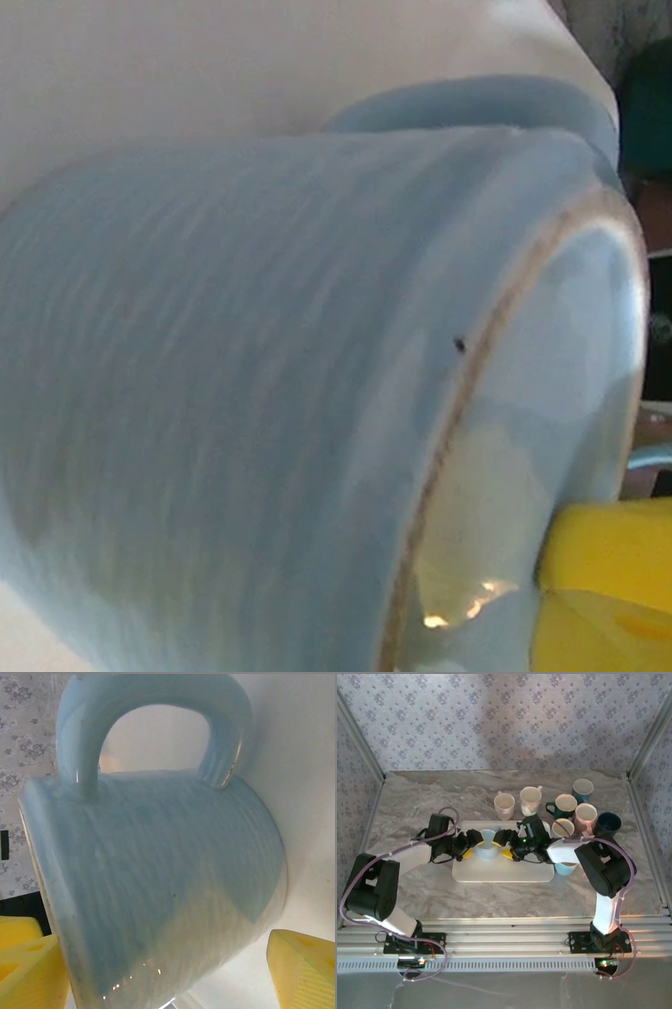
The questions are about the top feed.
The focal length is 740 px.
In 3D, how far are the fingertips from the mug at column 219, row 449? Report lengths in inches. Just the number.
1.2
